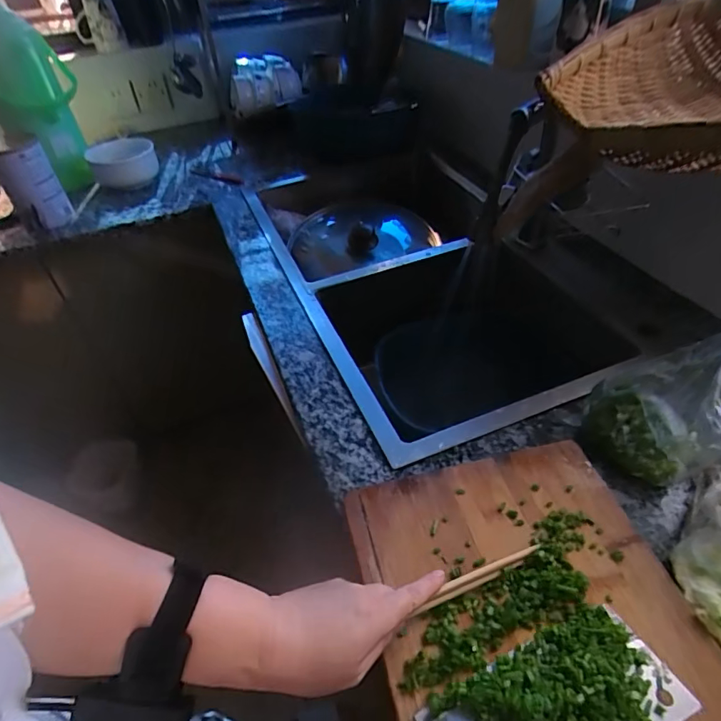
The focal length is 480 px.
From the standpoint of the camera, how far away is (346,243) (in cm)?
99.7

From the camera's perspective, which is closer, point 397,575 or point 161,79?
point 397,575

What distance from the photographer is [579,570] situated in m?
0.421

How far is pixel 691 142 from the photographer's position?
50.1 cm

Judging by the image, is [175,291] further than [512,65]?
Yes

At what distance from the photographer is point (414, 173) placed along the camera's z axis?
1.142 metres

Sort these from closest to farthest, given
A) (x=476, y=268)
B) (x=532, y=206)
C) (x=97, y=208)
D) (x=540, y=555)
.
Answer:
1. (x=540, y=555)
2. (x=532, y=206)
3. (x=476, y=268)
4. (x=97, y=208)

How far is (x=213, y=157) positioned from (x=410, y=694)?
1249 mm

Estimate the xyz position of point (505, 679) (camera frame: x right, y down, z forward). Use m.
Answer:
(0.110, 0.242, 0.365)

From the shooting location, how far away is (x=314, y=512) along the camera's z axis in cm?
135.2

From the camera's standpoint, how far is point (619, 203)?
0.613 meters

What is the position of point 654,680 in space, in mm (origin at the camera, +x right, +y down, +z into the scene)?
(217, 236, 355)

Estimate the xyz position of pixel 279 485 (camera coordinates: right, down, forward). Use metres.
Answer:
(-0.232, 0.357, 1.380)

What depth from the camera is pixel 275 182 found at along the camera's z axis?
106.7 centimetres

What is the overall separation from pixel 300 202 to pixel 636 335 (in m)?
0.797

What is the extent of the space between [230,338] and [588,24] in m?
0.994

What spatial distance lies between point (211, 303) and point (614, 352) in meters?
0.891

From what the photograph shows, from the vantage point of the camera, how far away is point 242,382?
1.334 meters

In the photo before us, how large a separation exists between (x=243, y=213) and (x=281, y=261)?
0.220m

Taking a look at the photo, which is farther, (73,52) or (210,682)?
(73,52)

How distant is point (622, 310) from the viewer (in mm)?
701

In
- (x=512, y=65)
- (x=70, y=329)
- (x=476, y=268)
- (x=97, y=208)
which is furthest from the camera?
(x=70, y=329)

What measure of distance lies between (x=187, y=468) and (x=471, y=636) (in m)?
1.163
